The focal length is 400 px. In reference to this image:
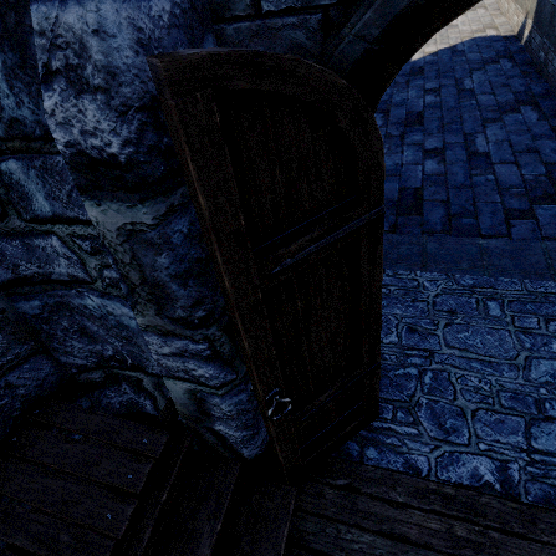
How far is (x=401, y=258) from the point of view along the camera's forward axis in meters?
4.16

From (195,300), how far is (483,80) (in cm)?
811

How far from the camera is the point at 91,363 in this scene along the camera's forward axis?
2.83m

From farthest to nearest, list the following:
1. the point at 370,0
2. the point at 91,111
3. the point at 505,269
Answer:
the point at 505,269, the point at 370,0, the point at 91,111

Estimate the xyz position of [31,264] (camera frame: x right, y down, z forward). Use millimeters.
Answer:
(-1410, -85, 2193)

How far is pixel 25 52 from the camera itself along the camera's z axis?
50.9 inches

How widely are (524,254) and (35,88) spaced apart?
4.17m

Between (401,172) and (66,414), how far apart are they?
4826 mm

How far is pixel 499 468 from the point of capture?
268 centimetres

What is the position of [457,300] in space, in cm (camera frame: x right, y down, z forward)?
(158, 18, 367)

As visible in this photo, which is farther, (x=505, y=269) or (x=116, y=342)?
(x=505, y=269)

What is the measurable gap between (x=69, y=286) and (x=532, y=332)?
11.3ft

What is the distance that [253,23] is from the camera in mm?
1407

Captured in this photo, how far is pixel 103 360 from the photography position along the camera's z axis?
9.24ft

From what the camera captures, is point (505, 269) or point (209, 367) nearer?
point (209, 367)

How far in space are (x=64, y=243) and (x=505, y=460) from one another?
295 centimetres

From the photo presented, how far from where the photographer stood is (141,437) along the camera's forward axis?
2.44 m

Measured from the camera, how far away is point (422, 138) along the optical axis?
19.9 feet

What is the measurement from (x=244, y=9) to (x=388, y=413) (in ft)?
8.88

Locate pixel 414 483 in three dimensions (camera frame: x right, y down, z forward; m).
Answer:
(0.85, 1.27, 2.66)

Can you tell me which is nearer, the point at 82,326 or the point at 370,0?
the point at 370,0

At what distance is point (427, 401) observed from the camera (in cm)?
305

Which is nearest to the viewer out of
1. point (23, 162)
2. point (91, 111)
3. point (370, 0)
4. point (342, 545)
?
point (91, 111)
